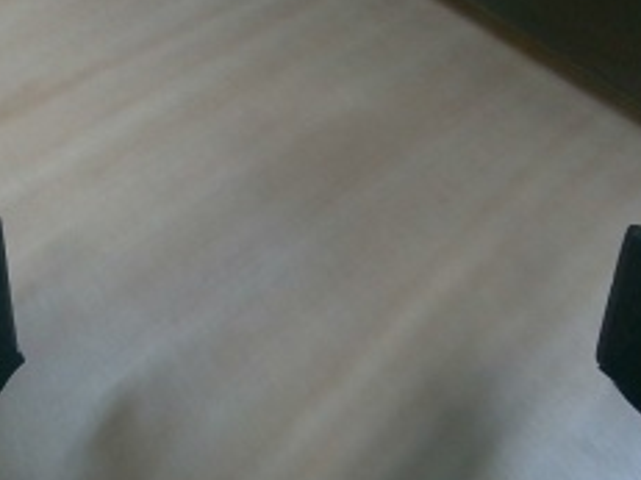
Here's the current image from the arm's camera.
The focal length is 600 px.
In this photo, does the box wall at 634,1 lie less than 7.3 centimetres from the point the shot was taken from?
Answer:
no
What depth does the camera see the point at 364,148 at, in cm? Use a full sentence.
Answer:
From where the picture was taken, the point at 364,148 is about 14.5 centimetres away.
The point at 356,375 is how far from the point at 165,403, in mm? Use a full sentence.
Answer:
The point at 356,375 lies at a distance from the point at 165,403 of about 38 millimetres.
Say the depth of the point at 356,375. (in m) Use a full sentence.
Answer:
The point at 356,375 has a depth from the camera of 0.120 metres.
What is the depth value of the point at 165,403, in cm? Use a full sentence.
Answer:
In this image, the depth of the point at 165,403 is roughly 11.5 centimetres.
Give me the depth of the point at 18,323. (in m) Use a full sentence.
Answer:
From the viewpoint of this photo, the point at 18,323 is 0.119 metres away.
